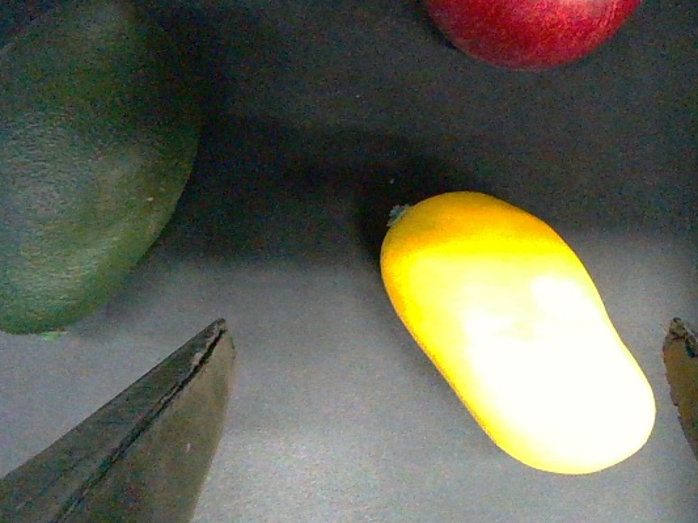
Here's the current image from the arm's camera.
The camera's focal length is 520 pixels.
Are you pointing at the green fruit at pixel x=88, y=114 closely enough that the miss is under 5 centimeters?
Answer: no
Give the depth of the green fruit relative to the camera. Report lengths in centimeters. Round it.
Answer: 13
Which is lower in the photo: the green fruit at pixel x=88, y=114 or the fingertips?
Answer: the fingertips
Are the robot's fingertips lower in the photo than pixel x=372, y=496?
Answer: no
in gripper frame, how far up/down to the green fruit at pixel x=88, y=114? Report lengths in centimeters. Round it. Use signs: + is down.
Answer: -3
